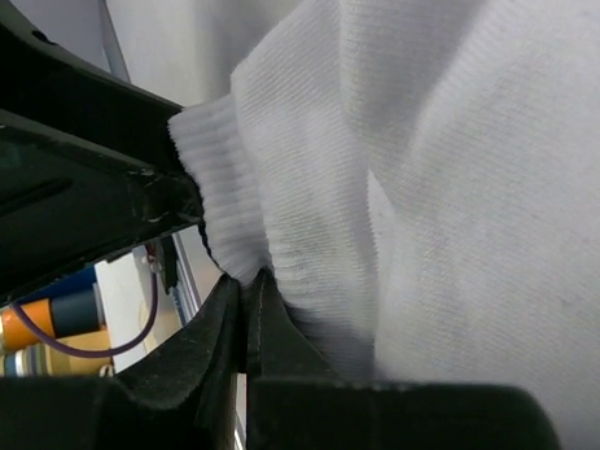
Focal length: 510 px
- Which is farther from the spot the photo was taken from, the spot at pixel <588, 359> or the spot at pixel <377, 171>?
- the spot at pixel <377, 171>
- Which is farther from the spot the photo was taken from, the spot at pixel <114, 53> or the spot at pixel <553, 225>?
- the spot at pixel <114, 53>
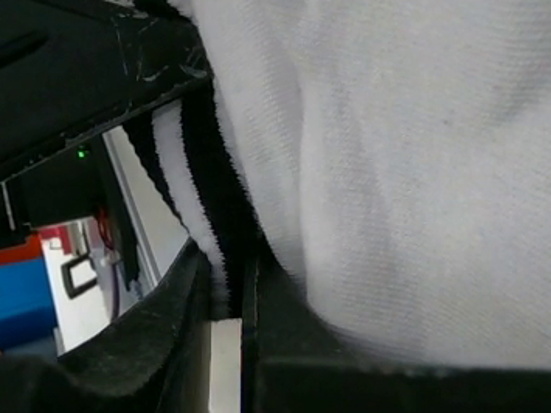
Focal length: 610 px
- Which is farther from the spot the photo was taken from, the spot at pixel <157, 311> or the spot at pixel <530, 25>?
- the spot at pixel <157, 311>
